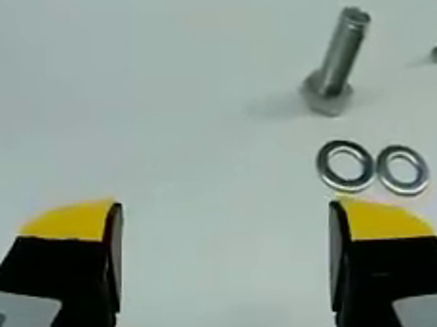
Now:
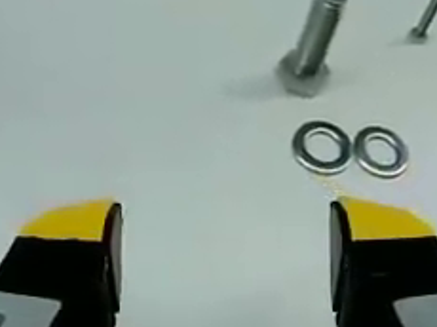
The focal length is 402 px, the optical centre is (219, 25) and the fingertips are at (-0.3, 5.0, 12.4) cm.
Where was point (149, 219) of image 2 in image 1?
[159, 231]
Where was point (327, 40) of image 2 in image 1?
[351, 61]
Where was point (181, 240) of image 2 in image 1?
[195, 253]
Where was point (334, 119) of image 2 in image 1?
[357, 138]
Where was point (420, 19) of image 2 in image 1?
out of view
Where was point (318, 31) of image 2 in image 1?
[342, 52]
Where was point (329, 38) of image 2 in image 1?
[353, 59]
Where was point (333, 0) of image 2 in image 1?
[357, 22]
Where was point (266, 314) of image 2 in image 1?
[273, 326]
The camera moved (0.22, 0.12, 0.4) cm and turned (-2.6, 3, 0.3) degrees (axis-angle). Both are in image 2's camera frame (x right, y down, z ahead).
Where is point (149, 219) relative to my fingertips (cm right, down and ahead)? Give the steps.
Match in image 1: (159, 231)
Lens distortion: too large to triangulate
Estimated depth ≈ 17.2 cm
Right of the camera ≈ -3.3 cm
Down from the camera ≈ 9.1 cm
Offset = (right, down, depth) - fingertips = (-3.3, 9.1, 17.2) - (-0.3, 5.0, 12.4) = (-3.0, 4.1, 4.8) cm
Is that point where the fingertips would close? no
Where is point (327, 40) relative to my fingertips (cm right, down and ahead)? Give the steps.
Match in image 1: (351, 61)
Lens distortion: small
Corrected for the turn = (351, 61) rotated by (2.6, -3, -0.3) degrees = (328, 42)
Parallax in y = 42 - 40 = 2 px, too small to triangulate
Estimated depth ≈ 23.2 cm
Right of the camera ≈ 6.4 cm
Down from the camera ≈ 0.9 cm
Offset = (right, down, depth) - fingertips = (6.4, 0.9, 23.2) - (-0.3, 5.0, 12.4) = (6.7, -4.1, 10.8) cm
Is that point where the fingertips would close? no
